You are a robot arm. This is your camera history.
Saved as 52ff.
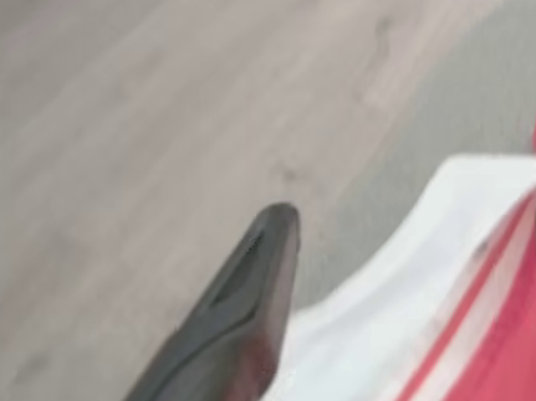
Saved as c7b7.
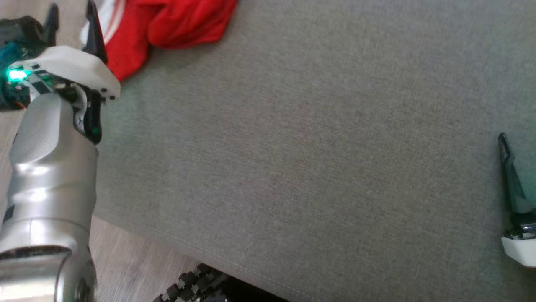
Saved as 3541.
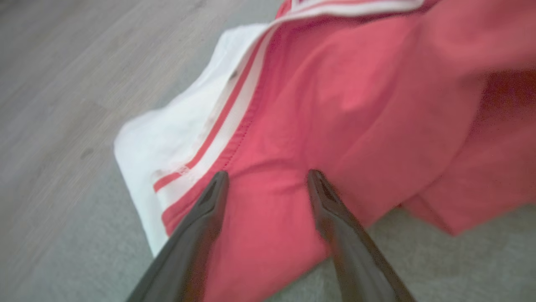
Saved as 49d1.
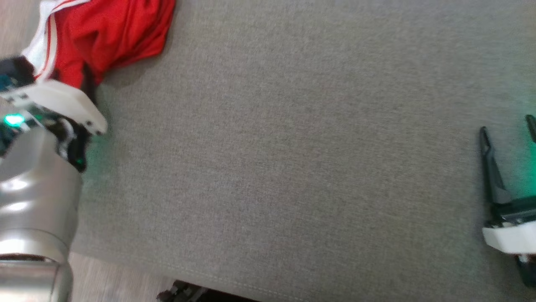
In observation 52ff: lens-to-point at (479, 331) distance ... 16.6 centimetres
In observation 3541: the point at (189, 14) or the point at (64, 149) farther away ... The point at (189, 14)
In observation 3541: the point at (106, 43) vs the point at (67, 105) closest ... The point at (67, 105)
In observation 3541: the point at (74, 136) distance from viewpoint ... 58.0 centimetres
